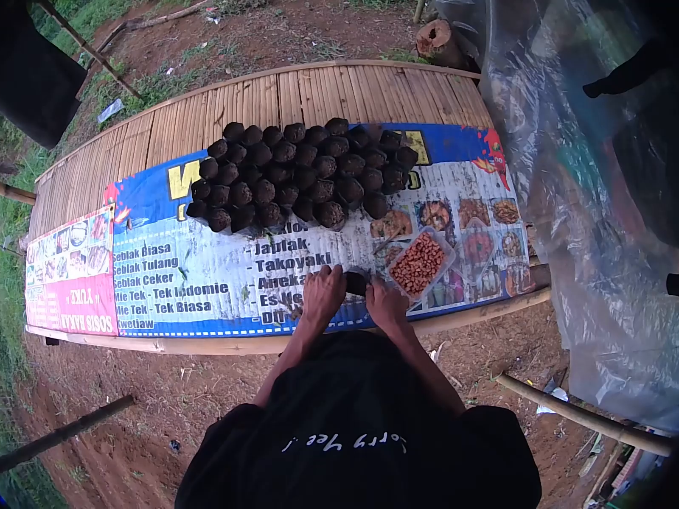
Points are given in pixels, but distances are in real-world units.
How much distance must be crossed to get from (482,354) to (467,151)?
1300 mm

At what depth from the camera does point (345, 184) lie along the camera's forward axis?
61.4 cm

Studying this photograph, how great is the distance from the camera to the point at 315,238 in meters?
0.660

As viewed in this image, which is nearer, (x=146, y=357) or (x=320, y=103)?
(x=320, y=103)

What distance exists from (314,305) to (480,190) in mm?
595

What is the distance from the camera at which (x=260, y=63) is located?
1.783m

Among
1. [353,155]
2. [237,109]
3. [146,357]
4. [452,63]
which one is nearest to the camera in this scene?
[353,155]

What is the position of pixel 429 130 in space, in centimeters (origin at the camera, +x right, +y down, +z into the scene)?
(28.6, -38.5, 71.2)

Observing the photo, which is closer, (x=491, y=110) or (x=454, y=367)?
(x=491, y=110)

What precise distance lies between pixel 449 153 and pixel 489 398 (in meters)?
1.719

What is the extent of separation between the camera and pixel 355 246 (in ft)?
2.166

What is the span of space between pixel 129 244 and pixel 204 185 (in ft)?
1.177

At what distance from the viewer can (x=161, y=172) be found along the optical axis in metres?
0.671

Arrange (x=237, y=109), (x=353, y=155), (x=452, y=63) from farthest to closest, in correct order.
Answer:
(x=452, y=63) > (x=237, y=109) > (x=353, y=155)

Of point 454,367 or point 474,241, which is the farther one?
point 454,367

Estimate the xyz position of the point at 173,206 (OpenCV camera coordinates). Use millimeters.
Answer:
(-503, -149, 666)

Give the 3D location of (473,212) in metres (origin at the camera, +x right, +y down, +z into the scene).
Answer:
(0.395, -0.122, 0.687)

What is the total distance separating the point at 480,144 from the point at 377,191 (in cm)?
44.7

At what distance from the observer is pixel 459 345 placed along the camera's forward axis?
4.666 ft

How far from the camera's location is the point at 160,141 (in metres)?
0.689

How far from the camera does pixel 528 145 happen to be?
0.765 meters

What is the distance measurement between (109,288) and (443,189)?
1.121 meters

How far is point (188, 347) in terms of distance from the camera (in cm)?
62.5
